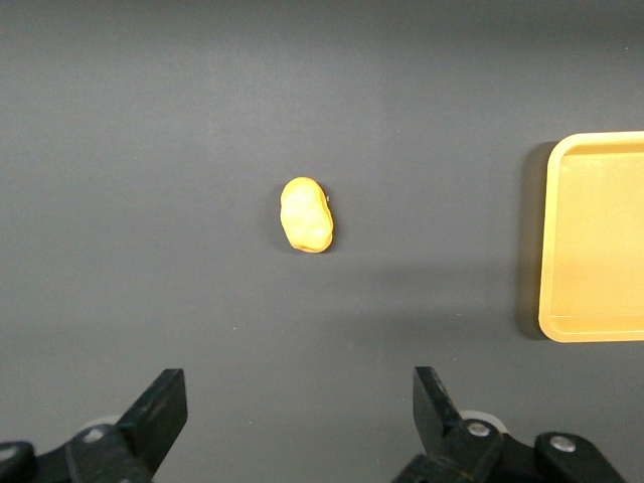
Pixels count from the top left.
Prompt: Let's figure out how wide the potato is. Report lengths in mm.
Response: roughly 64 millimetres

Prompt: Camera-to-potato range (mm)?
Response: roughly 471 millimetres

Prompt: Give me the range from the camera to the tray. Report lengths in mm.
Response: roughly 520 millimetres

